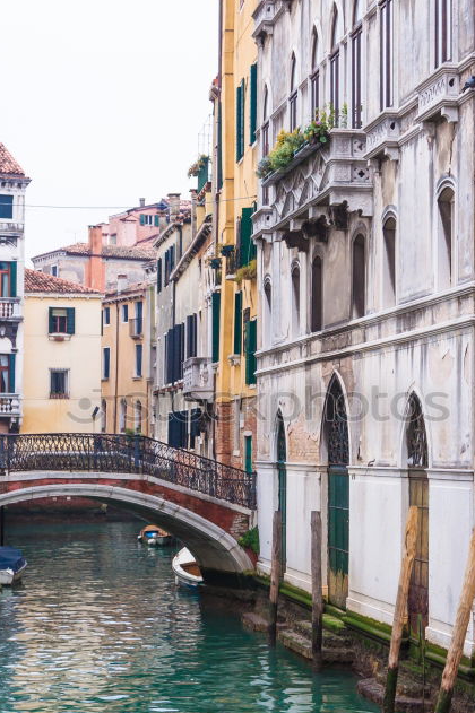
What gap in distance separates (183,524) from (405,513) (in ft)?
30.6

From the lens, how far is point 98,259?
180 ft

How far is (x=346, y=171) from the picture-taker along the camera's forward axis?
56.1ft

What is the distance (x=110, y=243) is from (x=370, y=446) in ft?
165

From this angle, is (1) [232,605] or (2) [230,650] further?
(1) [232,605]

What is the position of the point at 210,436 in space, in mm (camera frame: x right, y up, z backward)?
(-569, -1719, -30781)

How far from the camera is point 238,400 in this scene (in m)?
27.5

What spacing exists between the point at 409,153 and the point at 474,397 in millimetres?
3451

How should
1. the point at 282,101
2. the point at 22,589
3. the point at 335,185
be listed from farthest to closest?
the point at 22,589 > the point at 282,101 > the point at 335,185

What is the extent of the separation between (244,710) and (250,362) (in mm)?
10921

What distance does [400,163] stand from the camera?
15.8 meters

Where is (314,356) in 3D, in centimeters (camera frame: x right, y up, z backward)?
(104, 0, -1941)

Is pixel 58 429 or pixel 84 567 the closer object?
pixel 84 567

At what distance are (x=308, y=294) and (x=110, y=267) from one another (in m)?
38.9

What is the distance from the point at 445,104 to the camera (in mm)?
13632

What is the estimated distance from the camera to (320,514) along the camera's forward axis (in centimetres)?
1863

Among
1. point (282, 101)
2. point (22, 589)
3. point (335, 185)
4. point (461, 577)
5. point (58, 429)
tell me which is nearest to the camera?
point (461, 577)

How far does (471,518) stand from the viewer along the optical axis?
13.1m

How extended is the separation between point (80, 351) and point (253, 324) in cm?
2763

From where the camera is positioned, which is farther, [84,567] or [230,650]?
[84,567]

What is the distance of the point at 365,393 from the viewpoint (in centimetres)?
1693

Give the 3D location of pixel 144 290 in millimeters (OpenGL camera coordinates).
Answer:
(-3234, 2270, -50073)

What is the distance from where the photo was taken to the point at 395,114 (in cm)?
1572
